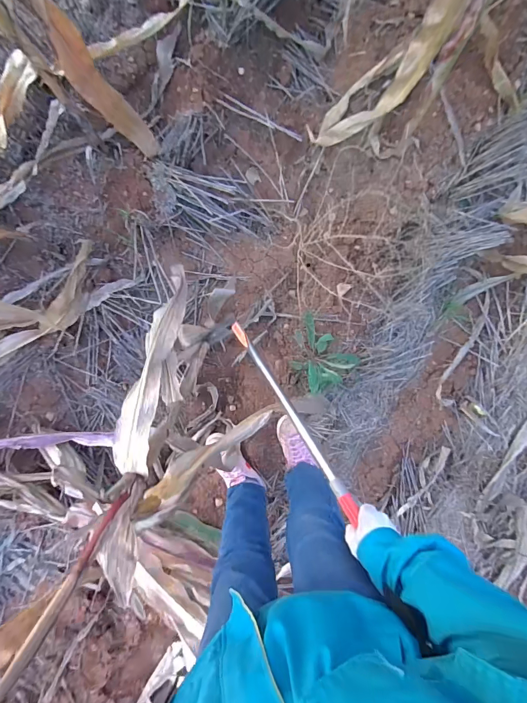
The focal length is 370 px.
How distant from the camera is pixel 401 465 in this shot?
1282 mm

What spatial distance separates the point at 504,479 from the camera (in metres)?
1.26

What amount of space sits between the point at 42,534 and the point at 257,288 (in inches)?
40.78

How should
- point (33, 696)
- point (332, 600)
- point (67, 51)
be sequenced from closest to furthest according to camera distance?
1. point (332, 600)
2. point (67, 51)
3. point (33, 696)

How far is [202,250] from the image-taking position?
1.19m

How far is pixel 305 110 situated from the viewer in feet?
3.85

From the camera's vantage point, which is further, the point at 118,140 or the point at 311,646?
the point at 118,140

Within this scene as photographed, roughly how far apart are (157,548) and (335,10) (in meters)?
1.68

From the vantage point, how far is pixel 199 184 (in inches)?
42.27

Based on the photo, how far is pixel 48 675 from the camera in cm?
118.5

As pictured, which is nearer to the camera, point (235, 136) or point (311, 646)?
point (311, 646)

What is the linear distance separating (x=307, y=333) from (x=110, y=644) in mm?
1176

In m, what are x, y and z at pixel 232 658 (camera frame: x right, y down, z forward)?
(-0.035, 0.345, 0.416)

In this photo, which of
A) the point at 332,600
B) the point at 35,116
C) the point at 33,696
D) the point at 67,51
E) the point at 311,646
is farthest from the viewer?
the point at 33,696

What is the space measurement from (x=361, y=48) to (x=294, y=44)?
0.21 meters

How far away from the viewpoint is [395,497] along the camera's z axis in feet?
4.14

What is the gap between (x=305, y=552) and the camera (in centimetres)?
65.4

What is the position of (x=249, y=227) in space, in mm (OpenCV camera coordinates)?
(-44, -386, 1154)

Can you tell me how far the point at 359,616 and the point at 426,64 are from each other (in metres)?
1.15

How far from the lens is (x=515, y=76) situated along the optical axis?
1165 mm

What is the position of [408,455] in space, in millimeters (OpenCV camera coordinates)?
(500, 358, 1281)

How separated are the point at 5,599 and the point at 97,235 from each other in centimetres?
121.7

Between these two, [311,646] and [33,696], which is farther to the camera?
[33,696]
